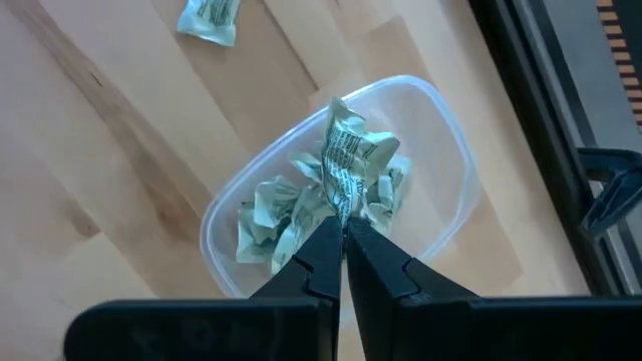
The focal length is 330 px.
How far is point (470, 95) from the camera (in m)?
0.231
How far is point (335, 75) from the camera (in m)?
0.201
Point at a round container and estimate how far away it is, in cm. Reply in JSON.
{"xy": [399, 104], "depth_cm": 21.5}
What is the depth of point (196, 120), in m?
0.180
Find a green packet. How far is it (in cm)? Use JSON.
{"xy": [206, 20], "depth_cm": 17.3}
